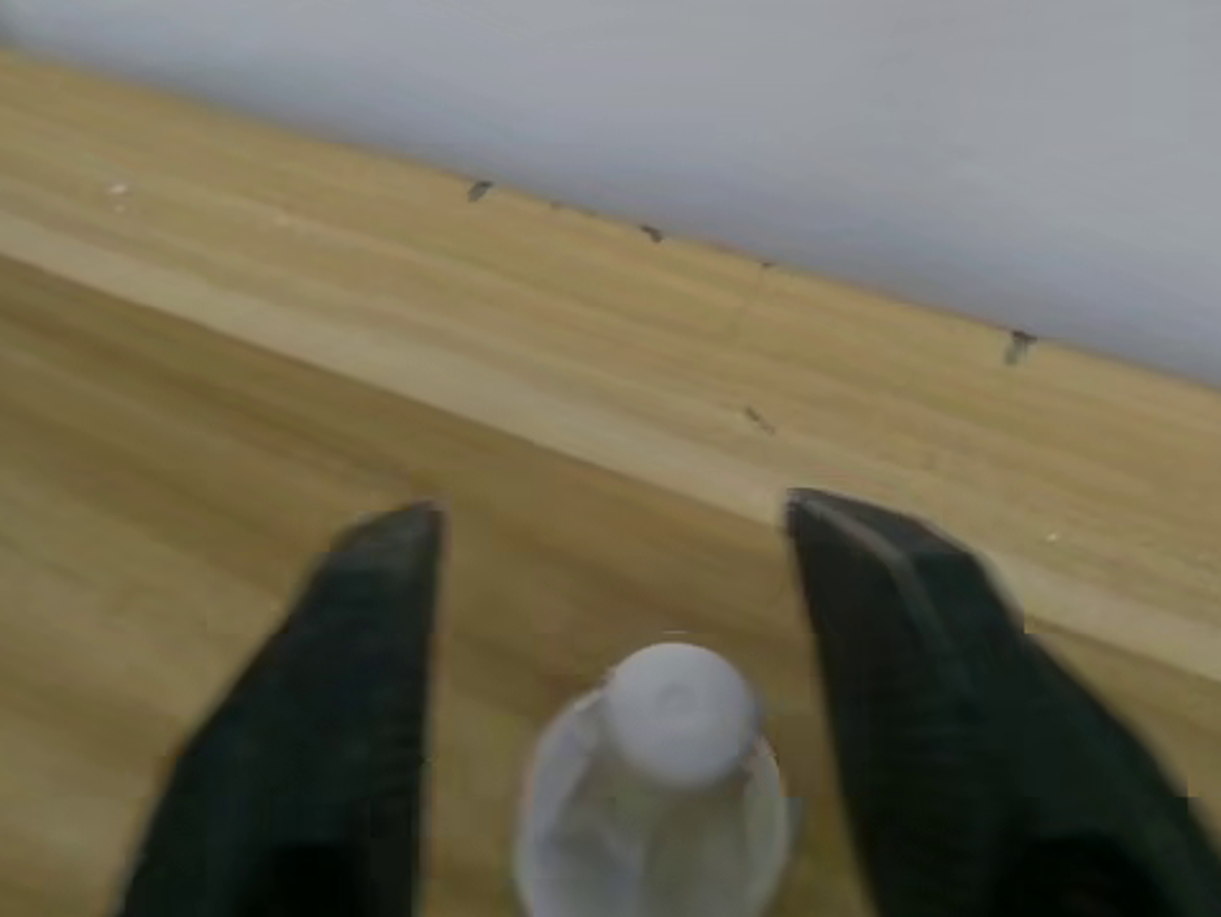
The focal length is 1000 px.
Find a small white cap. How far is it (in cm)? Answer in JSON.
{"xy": [678, 708], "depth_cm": 9.1}
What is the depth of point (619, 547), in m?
0.145
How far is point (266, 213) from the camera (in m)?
0.200
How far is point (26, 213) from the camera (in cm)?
19.7
